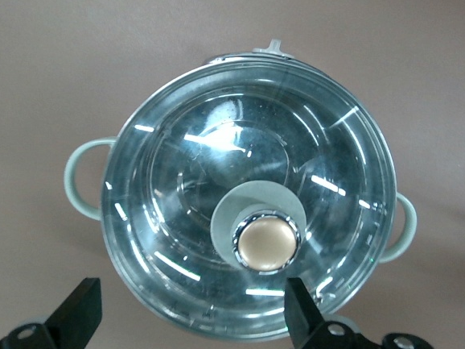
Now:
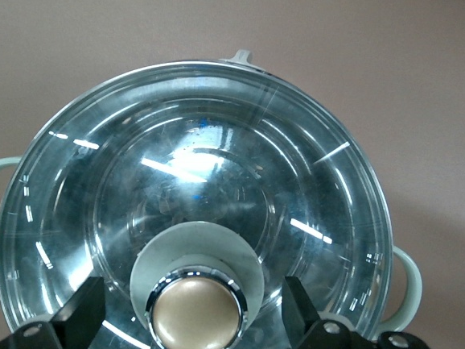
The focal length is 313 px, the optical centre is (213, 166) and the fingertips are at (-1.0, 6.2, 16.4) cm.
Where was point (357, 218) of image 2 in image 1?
[369, 173]
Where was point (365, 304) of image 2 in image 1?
[371, 244]
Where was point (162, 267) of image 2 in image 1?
[235, 215]
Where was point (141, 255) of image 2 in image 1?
[218, 207]
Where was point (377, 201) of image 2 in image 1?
[385, 156]
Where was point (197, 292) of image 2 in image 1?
[266, 227]
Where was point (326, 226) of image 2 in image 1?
[340, 180]
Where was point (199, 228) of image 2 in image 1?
[259, 185]
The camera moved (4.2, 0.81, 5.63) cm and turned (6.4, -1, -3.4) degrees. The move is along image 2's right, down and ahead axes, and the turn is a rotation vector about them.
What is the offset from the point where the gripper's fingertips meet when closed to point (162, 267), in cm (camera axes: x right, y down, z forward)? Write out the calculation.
In image 1: (235, 215)
Lens distortion: small
Corrected for the turn = (235, 215) rotated by (-6.4, 1, 3.4) degrees = (237, 253)
Disparity in x = 237 − 162 = 75 px
Pixels from centre = 237 − 213 = 24 px
Depth = (focal length × move right − pixels from centre × move ahead) / disparity = (313 × 4.2 − 24 × 5.63) / 75 = (1314.6 − 135.12) / 75 = 1179.48 / 75 = 15.7 cm
Right of the camera = (x − centre x) × depth / focal length = (162 − 213) × 15.7 / 313 = -2.6 cm
Down from the camera = (y − centre y) × depth / focal length = (267 − 166) × 15.7 / 313 = 5.1 cm
From the fingertips = (right, down, depth) − fingertips = (-2.6, 5.1, 15.7) − (-1.0, 6.2, 16.4) = (-1.6, -1.1, -0.7) cm
Is that point where the fingertips would close? maybe
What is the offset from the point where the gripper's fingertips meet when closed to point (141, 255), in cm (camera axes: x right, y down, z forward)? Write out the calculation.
In image 1: (218, 207)
Lens distortion: small
Corrected for the turn = (218, 207) rotated by (-6.4, 1, 3.4) degrees = (220, 244)
Disparity in x = 220 − 141 = 79 px
Pixels from centre = 220 − 213 = 7 px
Depth = (focal length × move right − pixels from centre × move ahead) / disparity = (313 × 4.2 − 7 × 5.63) / 79 = (1314.6 − 39.41) / 79 = 1275.19 / 79 = 16.1 cm
Right of the camera = (x − centre x) × depth / focal length = (141 − 213) × 16.1 / 313 = -3.7 cm
Down from the camera = (y − centre y) × depth / focal length = (255 − 166) × 16.1 / 313 = 4.6 cm
From the fingertips = (right, down, depth) − fingertips = (-3.7, 4.6, 16.1) − (-1.0, 6.2, 16.4) = (-2.7, -1.6, -0.3) cm
Is that point where the fingertips would close? maybe
